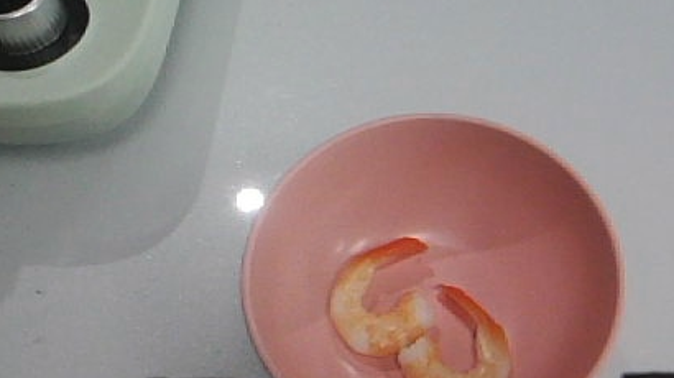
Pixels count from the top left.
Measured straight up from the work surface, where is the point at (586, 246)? roughly 4.7 centimeters
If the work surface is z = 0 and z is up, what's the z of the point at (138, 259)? roughly 0.0 centimeters
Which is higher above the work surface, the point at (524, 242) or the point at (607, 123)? the point at (524, 242)
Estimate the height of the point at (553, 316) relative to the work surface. roughly 2.5 centimeters
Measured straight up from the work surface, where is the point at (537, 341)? roughly 1.9 centimeters
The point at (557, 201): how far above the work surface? roughly 4.7 centimeters
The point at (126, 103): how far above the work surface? roughly 4.2 centimeters
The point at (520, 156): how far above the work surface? roughly 5.1 centimeters
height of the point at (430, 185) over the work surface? roughly 3.1 centimeters
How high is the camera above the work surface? roughly 31.6 centimeters
